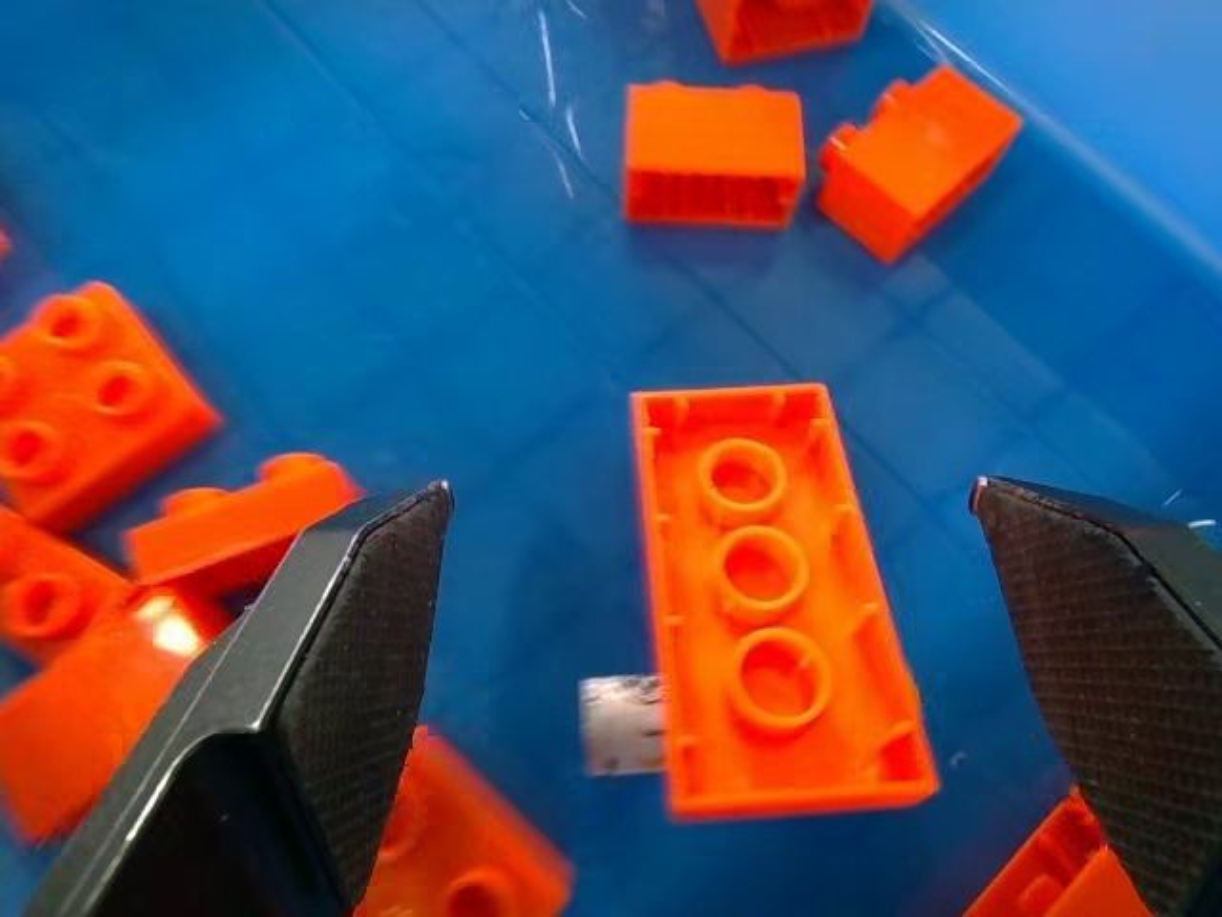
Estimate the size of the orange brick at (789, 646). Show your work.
Actual size ~ 6.1 cm
Edges: (764, 389), (806, 812)
Size in pixels = sqrt((806 - 764)**2 + (812 - 389)**2) = 425 px
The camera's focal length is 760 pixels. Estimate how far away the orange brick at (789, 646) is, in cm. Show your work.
Depth = focal length * actual size / size in pixels = 760 * 6.1 / 425 = 10.9 cm
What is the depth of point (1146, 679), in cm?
6.9
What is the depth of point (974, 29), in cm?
16.8
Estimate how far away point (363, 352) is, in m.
0.14
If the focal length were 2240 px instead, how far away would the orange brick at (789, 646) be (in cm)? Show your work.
Depth = focal length * actual size / size in pixels = 2240 * 6.1 / 425 = 32.2 cm
